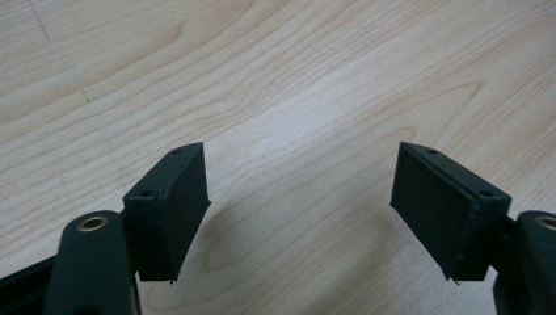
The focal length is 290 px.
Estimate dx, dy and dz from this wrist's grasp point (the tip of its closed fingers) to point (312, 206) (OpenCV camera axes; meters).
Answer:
(0.004, 0.011, -0.003)

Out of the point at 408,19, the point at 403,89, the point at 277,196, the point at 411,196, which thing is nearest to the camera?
the point at 411,196

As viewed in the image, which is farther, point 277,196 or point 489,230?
point 277,196

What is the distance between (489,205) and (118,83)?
0.518ft

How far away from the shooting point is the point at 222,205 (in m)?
0.111

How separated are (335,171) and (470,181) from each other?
0.176 ft

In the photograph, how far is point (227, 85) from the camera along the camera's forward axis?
5.53 inches

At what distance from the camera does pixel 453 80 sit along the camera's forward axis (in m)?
0.141

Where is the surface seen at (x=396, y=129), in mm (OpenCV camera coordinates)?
(53, -13, 127)

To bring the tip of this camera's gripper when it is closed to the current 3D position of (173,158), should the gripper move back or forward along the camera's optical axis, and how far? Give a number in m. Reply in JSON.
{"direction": "back", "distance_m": 0.031}

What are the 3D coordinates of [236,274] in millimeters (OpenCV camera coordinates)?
(-14, 41, 98)

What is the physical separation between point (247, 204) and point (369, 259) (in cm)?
4.9

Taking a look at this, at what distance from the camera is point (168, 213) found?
68mm

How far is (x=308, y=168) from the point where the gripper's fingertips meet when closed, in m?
0.006

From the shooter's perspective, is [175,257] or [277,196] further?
[277,196]

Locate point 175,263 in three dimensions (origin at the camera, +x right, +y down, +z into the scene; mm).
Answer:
(-26, 27, 72)

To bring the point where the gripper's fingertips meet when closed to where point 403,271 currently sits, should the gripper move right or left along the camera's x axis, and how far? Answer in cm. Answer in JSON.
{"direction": "right", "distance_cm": 3.4}

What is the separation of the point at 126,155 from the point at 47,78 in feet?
0.231

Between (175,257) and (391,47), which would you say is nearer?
(175,257)

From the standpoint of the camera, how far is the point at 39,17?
17.0cm

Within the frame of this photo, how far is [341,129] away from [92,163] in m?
0.109

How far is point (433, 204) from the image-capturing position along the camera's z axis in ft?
0.252

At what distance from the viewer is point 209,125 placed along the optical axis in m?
0.129

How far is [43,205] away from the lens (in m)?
0.111

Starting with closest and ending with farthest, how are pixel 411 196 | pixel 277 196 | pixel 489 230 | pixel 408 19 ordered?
pixel 489 230 → pixel 411 196 → pixel 277 196 → pixel 408 19

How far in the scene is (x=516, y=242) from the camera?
61 millimetres

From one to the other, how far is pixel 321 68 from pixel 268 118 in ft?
0.136
